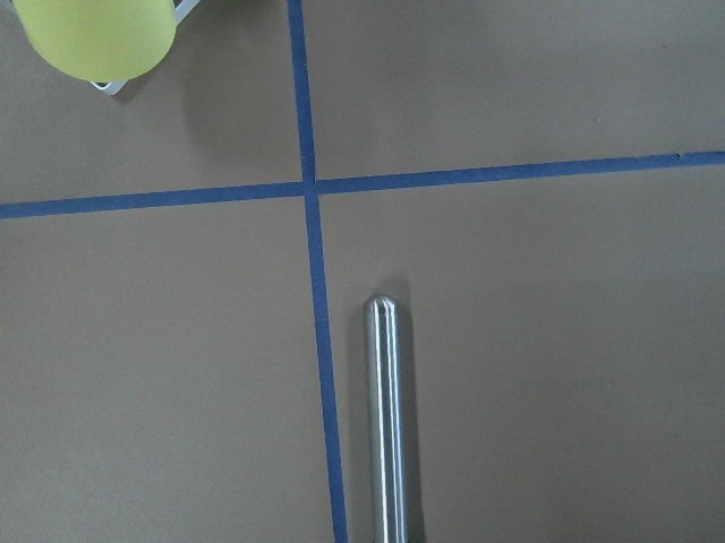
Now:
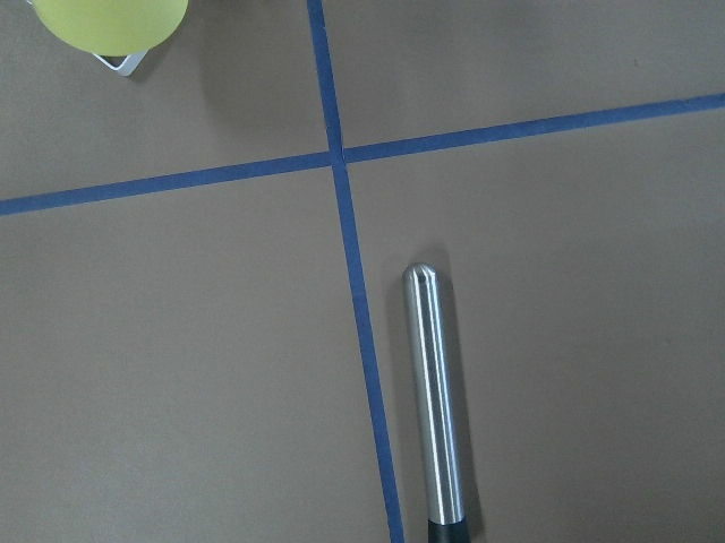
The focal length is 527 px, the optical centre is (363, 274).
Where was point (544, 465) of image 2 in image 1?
[488, 496]
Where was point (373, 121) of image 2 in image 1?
[346, 156]
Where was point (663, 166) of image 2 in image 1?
[615, 219]
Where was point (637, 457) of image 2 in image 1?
[577, 493]
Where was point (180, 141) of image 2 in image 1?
[159, 162]
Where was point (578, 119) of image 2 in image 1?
[539, 169]
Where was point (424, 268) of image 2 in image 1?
[384, 300]
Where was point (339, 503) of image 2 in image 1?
[288, 523]
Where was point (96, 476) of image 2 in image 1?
[50, 483]
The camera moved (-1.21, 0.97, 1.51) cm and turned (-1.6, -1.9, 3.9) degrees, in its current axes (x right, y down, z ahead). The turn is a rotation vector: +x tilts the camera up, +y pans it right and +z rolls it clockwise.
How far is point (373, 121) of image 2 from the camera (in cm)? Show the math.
Match in image 1: (346, 156)
Lens distortion: small
With the camera's turn undone = (346, 156) rotated by (1.6, 1.9, -3.9) degrees = (355, 141)
Shift in y = 141 − 121 = 20 px
Pixels from centre = 141 − 274 = -133 px
Depth = (focal length × move down − pixels from centre × move ahead) / shift = (527 × 0.97 − (-133) × 1.51) / 20 = (511.19 − (-200.83)) / 20 = 712.02 / 20 = 35.6 cm
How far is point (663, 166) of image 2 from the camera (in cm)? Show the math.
Match in image 1: (615, 219)
Lens distortion: small
With the camera's turn undone = (615, 219) rotated by (1.6, 1.9, -3.9) degrees = (633, 185)
Shift in x = 633 − 663 = -30 px
Pixels from centre = 633 − 363 = 270 px
Depth = (focal length × move right − pixels from centre × move ahead) / shift = (527 × (-1.21) − 270 × 1.51) / (-30) = (-637.67 − 407.7) / (-30) = -1045.37 / (-30) = 34.8 cm
